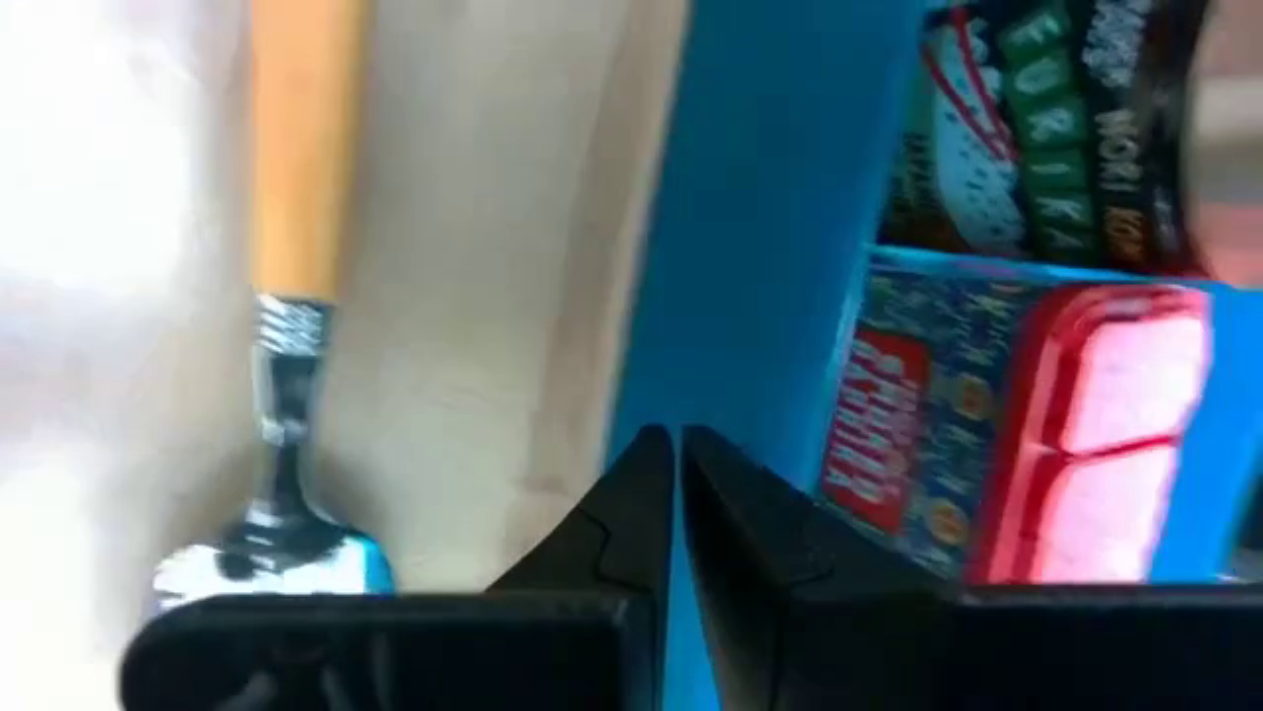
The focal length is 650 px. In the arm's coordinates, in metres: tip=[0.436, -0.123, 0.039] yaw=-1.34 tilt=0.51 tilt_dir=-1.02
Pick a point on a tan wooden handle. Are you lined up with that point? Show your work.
Tan wooden handle: at (308, 30)
Where the gripper would land: (571, 393)
Error right in the image ~ -0.051 m
Error up in the image ~ 0.073 m
Image right, in the arm's axes = (cos(yaw), sin(yaw)) = (cos(-1.34), sin(-1.34)) = (0.229, -0.973)
Image up, in the arm's axes = (-sin(yaw), cos(yaw)) = (0.973, 0.229)
Move = error right * image right + error up * image up = -0.051 * (0.229, -0.973) + 0.073 * (0.973, 0.229) = (0.059, 0.066) m
New position = tip + move = (0.436, -0.123) + (0.059, 0.066) = (0.495, -0.057) m
Distance to move = sqrt(0.059**2 + 0.066**2) = 0.089 m
Lined up (within 0.02 m)? 0.089 >= 0.02, so no
